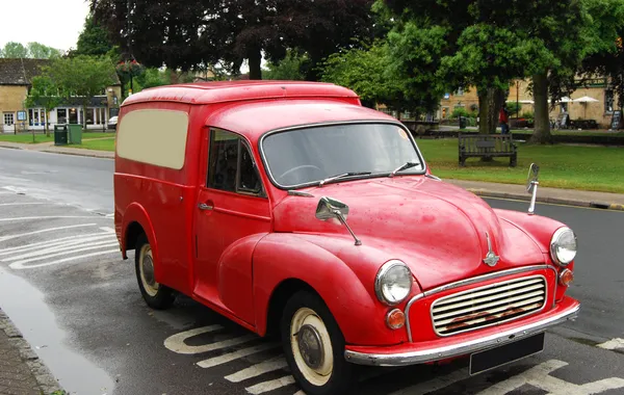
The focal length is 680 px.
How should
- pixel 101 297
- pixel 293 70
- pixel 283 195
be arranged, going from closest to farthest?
pixel 283 195 → pixel 101 297 → pixel 293 70

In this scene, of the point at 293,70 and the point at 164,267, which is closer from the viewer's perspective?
the point at 164,267

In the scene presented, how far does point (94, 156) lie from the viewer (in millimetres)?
32656

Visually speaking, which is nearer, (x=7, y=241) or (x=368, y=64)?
(x=7, y=241)

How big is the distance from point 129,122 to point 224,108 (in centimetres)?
186

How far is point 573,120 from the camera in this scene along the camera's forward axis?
61844mm

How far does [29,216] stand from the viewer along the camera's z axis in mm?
13648

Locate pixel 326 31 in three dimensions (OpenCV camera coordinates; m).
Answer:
(0.84, -9.87, 40.75)

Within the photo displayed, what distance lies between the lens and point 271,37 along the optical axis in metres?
38.6

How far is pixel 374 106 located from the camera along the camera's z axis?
138ft

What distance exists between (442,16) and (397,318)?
2015 centimetres

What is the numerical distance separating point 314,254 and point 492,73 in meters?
18.7

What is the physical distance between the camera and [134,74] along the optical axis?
1807 inches

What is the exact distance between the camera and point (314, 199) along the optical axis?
5129mm

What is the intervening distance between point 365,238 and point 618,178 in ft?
54.8

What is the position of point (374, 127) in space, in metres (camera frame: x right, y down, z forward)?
(0.54, -0.61, 5.91)

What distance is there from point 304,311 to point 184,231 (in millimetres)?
1888

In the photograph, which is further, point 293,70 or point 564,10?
point 293,70

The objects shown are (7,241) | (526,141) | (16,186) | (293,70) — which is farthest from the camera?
(293,70)

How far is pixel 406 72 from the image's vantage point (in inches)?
902

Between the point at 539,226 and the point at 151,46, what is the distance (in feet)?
124

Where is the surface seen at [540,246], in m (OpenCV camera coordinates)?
(1.66, 0.36, 4.96)

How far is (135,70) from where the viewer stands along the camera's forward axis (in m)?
41.9
